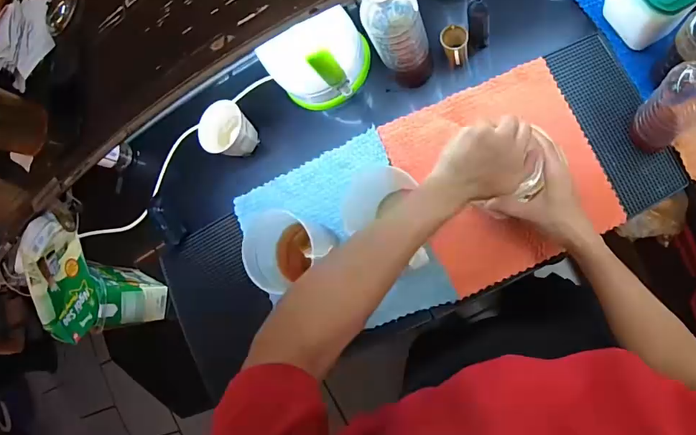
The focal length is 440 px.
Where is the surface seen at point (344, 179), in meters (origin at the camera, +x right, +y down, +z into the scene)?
(-0.006, -0.057, 0.674)

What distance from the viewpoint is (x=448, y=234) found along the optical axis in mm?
627

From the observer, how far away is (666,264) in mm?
1111

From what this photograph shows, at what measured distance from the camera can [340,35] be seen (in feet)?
2.080

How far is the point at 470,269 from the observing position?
619mm

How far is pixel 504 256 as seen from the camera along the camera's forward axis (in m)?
0.603

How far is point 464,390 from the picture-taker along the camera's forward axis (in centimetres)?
35.8

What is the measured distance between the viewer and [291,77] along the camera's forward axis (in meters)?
0.678

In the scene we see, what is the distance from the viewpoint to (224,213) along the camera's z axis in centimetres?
77.5

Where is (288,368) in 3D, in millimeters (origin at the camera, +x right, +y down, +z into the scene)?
(-50, 112, 318)

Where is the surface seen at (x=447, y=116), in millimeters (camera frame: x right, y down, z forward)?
(152, -156, 658)

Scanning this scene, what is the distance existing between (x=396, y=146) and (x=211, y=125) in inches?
12.57

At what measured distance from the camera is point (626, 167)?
563 millimetres
